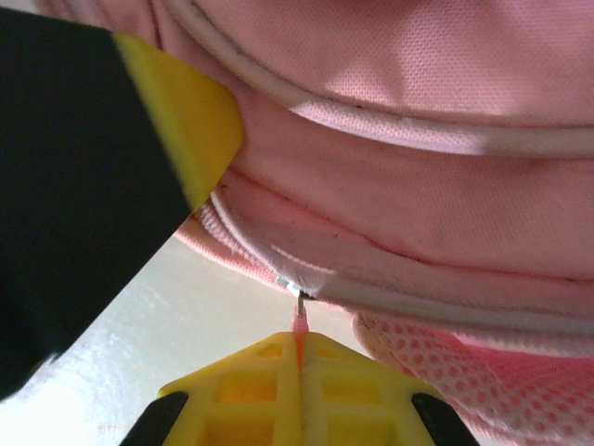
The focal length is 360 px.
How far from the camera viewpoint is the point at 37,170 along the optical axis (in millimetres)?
57

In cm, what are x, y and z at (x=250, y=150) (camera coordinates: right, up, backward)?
(-1.4, 2.3, -11.8)

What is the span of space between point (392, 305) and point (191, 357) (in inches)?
3.95

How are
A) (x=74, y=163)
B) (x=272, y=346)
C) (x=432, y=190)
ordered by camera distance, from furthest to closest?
1. (x=432, y=190)
2. (x=272, y=346)
3. (x=74, y=163)

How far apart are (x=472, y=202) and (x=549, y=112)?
0.029 meters

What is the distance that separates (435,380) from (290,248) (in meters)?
0.060

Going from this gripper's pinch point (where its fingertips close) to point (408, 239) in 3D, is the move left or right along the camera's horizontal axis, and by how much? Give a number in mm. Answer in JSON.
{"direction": "right", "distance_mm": 34}

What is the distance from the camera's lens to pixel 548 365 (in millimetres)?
113

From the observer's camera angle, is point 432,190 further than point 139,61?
Yes

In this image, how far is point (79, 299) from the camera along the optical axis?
0.061 m

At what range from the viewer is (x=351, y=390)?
0.072 meters

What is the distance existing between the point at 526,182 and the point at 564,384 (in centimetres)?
6.3

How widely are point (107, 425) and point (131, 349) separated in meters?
0.049

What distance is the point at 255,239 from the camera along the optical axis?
116 millimetres

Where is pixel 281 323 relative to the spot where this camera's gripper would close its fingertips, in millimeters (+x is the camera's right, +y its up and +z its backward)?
(-7, -9, -58)

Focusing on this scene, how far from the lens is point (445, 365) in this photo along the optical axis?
11.2 centimetres

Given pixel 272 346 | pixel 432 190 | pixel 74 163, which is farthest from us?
pixel 432 190

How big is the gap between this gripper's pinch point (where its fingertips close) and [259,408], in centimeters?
3.5

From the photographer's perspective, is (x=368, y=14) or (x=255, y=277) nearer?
(x=368, y=14)

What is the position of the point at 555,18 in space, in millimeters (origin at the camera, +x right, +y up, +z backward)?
(62, 48, -86)

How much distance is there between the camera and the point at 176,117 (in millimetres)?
77

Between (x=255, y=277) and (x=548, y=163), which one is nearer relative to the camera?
(x=548, y=163)

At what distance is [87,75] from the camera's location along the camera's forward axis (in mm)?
63

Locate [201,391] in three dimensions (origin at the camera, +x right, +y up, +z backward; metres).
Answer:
(-0.016, -0.030, -0.064)

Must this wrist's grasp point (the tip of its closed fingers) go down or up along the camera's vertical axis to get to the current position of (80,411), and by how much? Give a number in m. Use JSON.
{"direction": "down", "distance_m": 0.062}

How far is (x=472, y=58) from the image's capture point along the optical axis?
91mm

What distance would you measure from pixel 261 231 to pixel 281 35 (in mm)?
59
